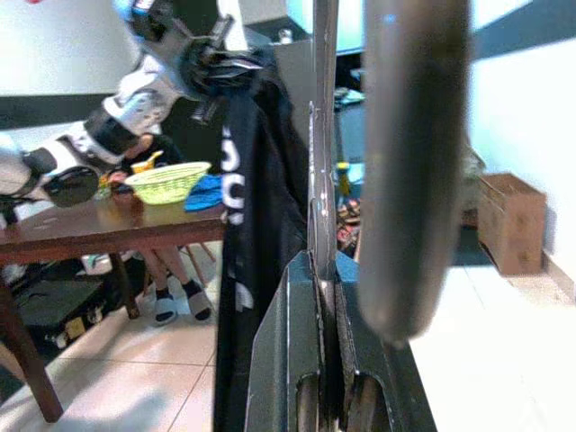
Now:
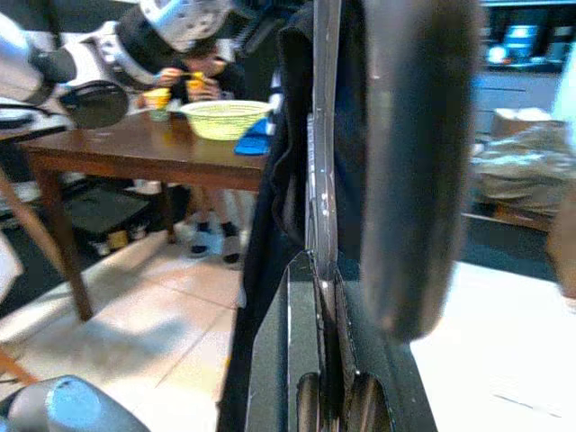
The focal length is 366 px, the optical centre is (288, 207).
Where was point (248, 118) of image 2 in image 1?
[190, 178]
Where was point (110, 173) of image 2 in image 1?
[64, 256]
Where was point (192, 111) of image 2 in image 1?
[136, 181]
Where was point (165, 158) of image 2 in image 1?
[118, 229]
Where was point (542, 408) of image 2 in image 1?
[508, 376]
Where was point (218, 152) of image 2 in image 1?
[168, 213]
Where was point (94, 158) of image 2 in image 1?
[44, 245]
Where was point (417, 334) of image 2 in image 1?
on the gripper
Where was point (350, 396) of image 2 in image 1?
on the gripper
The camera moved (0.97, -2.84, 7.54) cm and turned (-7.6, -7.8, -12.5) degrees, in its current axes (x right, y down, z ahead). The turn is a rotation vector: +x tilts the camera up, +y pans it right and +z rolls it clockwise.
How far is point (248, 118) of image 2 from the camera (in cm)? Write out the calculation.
Match in image 1: (190, 178)
Lens distortion: small
With the camera's turn undone = (190, 178) rotated by (7.6, 7.8, 12.5) degrees = (254, 115)
Shift in x = 254 − 248 = 6 px, too small to triangulate
Depth by eye ≈ 98.2 cm
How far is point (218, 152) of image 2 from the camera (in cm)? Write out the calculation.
Match in image 1: (168, 213)
Lens distortion: small
With the camera's turn undone = (168, 213) rotated by (7.6, 7.8, 12.5) degrees = (227, 145)
Shift in x = 227 − 218 = 9 px, too small to triangulate
Depth by eye ≈ 92.2 cm
